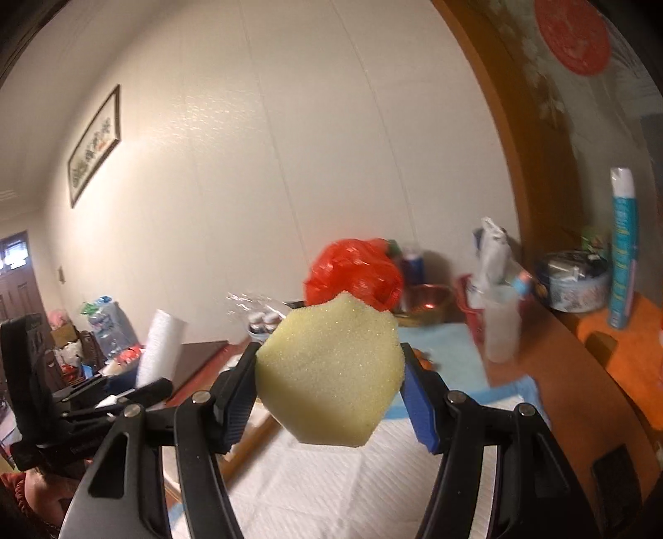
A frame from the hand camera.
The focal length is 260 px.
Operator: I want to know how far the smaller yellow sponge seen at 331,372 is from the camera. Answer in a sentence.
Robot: The camera is 10.1cm from the smaller yellow sponge seen at 331,372.
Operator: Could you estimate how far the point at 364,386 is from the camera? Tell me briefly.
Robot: Roughly 9.8cm.
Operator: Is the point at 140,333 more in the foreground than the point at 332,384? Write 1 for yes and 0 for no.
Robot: 0
